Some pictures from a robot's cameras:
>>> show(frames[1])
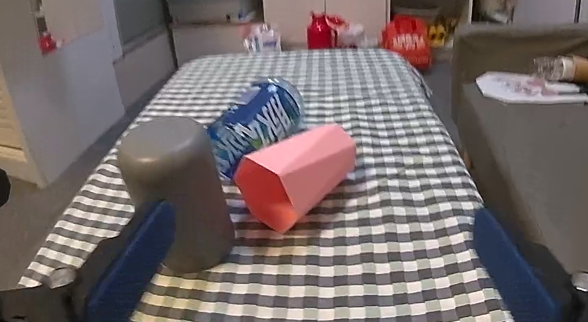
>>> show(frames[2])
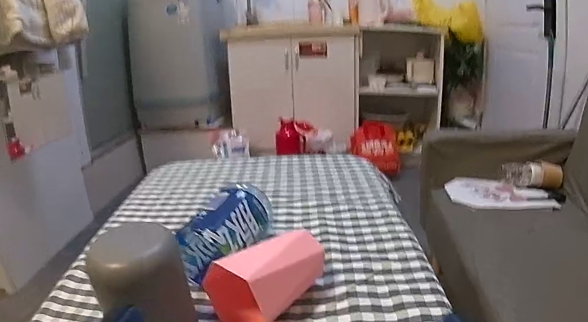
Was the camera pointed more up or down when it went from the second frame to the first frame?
down
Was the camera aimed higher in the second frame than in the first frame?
yes
